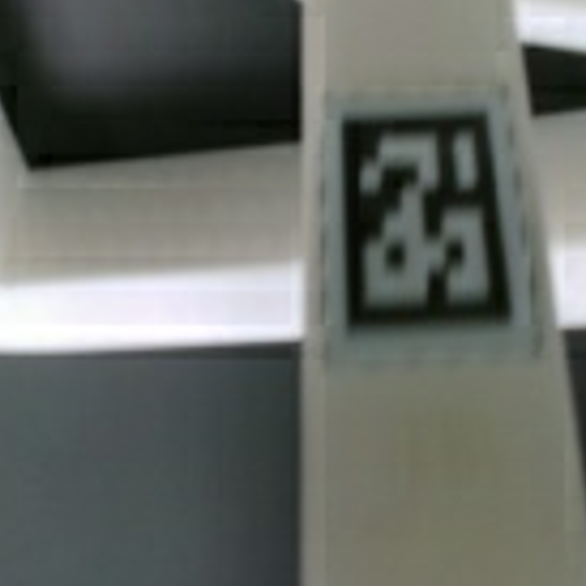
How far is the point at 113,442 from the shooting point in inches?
12.83

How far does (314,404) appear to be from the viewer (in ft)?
0.259

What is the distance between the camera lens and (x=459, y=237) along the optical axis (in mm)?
84

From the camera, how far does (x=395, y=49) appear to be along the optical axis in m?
0.096

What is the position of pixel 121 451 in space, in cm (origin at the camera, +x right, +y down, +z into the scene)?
(-8.0, 4.2, 32.9)

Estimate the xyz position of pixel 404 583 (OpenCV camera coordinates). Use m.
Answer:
(0.012, 0.017, 0.070)

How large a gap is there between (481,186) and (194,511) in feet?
0.913

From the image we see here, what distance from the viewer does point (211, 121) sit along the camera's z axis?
0.224 metres

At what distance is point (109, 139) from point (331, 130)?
15.8 centimetres

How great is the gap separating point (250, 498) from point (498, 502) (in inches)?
10.44

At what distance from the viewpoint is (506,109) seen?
9.0 centimetres

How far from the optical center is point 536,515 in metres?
0.071

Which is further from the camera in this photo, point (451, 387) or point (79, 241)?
point (79, 241)

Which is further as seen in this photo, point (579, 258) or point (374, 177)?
point (579, 258)

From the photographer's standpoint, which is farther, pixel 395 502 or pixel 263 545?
pixel 263 545

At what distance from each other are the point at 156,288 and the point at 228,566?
17.2 cm

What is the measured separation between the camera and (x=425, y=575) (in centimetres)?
7.0

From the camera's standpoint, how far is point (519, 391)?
0.249ft

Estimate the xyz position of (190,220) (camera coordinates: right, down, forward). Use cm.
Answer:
(-3.2, -1.3, 22.0)

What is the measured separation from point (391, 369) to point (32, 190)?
7.67 inches

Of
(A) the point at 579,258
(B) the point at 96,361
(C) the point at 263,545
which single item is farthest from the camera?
(C) the point at 263,545

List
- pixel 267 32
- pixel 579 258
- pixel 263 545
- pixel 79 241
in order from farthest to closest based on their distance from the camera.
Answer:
pixel 263 545 → pixel 79 241 → pixel 267 32 → pixel 579 258
